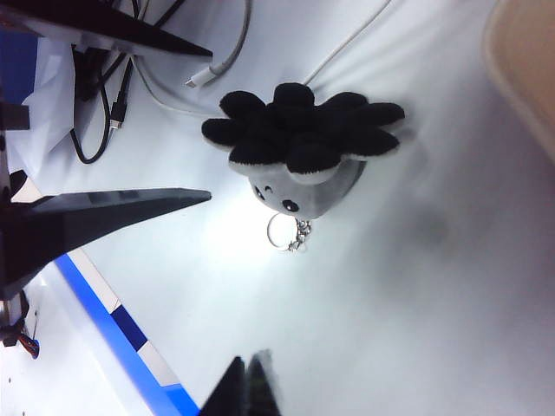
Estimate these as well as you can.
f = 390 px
For the spot at pixel (x=489, y=55) and the spot at pixel (x=166, y=25), which is farther from the camera?
spot at pixel (x=166, y=25)
For the spot at pixel (x=5, y=403) and the spot at pixel (x=533, y=57), whose distance to the camera is larger?
spot at pixel (x=5, y=403)
In this picture, how far from the camera is the spot at pixel (x=241, y=104) (inches)? Digits only.
8
Range to the spot at pixel (x=40, y=194) (inches)? Digits only.
19
depth from camera for the spot at pixel (x=159, y=92)
[inches] Digits only.
13
Straight-line distance, the spot at pixel (x=533, y=57) to the spot at pixel (x=40, y=194) (inches)? Digits only.
20
